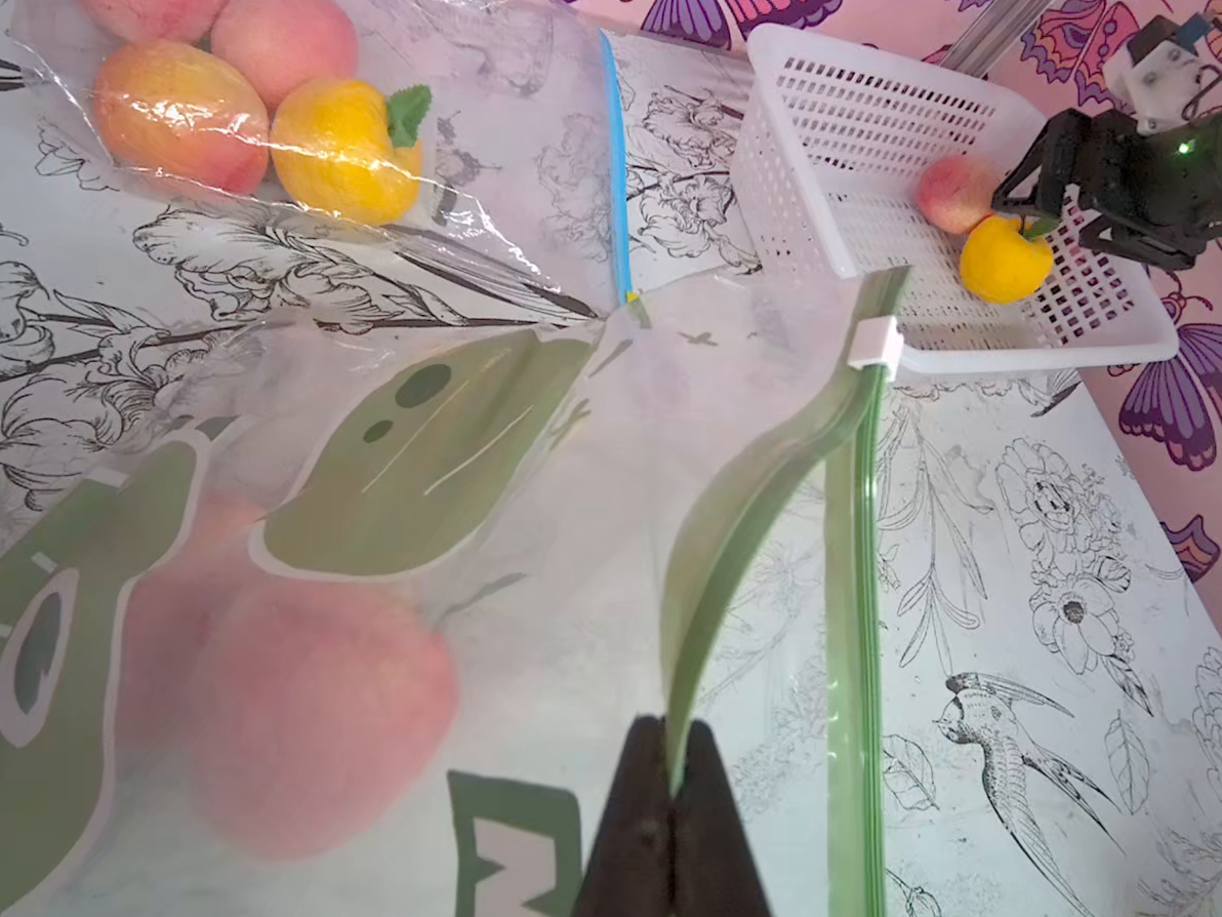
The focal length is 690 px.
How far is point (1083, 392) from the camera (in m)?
0.655
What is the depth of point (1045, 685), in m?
0.463
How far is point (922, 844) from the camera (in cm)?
37.1
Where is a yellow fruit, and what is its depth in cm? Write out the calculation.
Location: (1004, 263)
Edges: (967, 237), (1038, 288)
Size in pixels = sqrt((1038 - 967)^2 + (288 - 237)^2) = 87 px
True size: about 7.1 cm
Depth = focal length * true size / size in pixels = 690 * 7.1 / 87 = 56.3 cm
